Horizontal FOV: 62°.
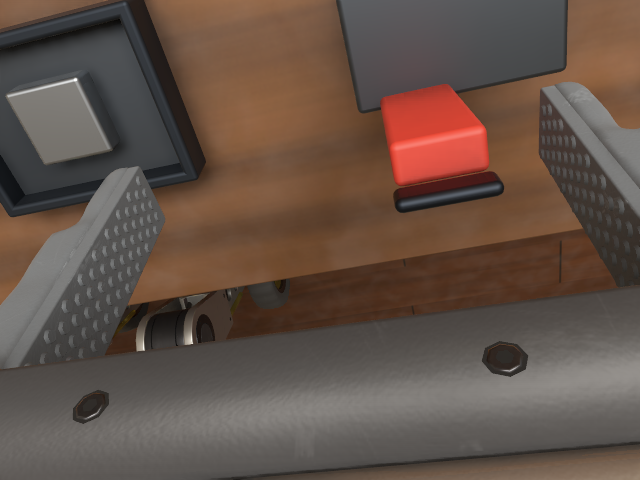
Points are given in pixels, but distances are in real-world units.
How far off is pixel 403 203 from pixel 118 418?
83mm

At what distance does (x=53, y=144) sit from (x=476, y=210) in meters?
0.205

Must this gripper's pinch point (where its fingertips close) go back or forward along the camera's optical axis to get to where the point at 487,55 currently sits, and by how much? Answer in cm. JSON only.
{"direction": "forward", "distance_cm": 2.1}

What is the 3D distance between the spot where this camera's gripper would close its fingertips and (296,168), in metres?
0.115

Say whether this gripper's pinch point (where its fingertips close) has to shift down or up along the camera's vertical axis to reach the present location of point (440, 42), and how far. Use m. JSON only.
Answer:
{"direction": "up", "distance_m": 0.041}

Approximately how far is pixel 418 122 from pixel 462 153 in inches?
0.72

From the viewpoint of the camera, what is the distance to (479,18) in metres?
0.166

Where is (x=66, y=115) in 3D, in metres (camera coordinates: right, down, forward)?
(-0.110, -0.054, 0.230)

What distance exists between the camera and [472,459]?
5.1cm

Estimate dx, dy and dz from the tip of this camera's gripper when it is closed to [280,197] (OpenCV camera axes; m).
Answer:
(-0.025, 0.001, 0.122)

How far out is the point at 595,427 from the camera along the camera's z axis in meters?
0.050

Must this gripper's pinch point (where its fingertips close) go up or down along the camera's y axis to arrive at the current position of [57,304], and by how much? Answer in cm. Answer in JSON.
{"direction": "down", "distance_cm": 3.6}

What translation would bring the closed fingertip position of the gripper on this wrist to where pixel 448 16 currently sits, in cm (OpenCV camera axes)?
(3.6, -4.7, 1.5)

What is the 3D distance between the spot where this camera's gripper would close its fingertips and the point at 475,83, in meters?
0.062

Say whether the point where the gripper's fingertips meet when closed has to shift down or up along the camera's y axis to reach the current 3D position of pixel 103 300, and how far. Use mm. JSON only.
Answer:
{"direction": "down", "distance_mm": 37}

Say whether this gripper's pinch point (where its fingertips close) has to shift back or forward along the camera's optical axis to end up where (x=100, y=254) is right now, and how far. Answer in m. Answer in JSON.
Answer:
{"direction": "back", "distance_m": 0.025}

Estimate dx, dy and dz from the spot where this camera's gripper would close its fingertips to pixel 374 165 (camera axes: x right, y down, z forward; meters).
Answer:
(0.023, -0.014, 0.111)

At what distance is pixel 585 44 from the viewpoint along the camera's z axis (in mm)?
227

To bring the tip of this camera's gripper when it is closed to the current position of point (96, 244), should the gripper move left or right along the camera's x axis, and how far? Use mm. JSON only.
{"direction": "left", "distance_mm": 57}

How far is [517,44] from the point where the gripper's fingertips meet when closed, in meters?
0.074
